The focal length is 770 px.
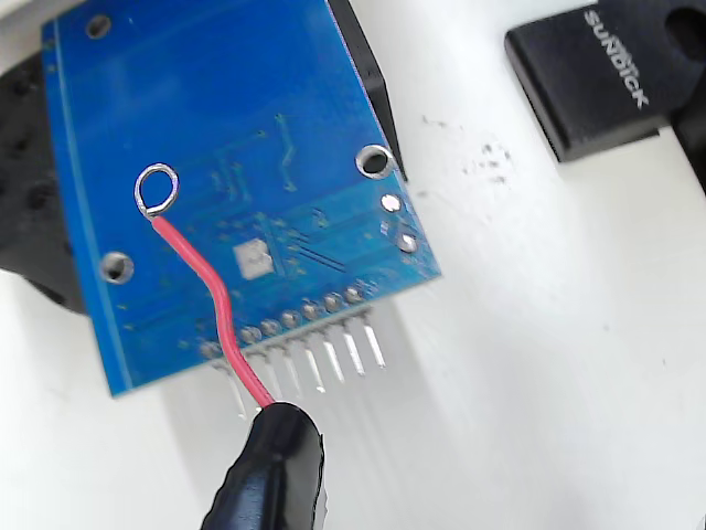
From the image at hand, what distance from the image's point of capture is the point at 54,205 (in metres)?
0.19

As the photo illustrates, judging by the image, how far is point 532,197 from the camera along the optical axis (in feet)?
0.83

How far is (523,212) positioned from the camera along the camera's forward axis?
251 millimetres

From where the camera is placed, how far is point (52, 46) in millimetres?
203

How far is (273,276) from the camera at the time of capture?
6.78 inches

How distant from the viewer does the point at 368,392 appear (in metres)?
0.24

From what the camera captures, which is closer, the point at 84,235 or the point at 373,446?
the point at 84,235

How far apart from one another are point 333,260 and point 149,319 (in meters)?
0.05

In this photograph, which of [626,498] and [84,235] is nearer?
[84,235]

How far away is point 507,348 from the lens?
0.784 feet

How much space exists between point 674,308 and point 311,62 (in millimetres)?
142

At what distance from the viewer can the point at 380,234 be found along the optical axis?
0.17 meters

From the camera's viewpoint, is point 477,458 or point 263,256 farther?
point 477,458

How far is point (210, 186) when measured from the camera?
180mm

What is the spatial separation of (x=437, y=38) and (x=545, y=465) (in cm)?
15.9

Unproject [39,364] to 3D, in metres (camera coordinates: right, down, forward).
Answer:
(-0.125, 0.036, 0.258)

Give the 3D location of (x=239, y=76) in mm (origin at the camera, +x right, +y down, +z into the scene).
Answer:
(-34, -49, 189)

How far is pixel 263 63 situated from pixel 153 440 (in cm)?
13.3

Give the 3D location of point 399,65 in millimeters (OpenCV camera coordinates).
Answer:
(10, -74, 272)

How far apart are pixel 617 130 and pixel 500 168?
4.3 centimetres

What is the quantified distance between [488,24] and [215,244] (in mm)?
154
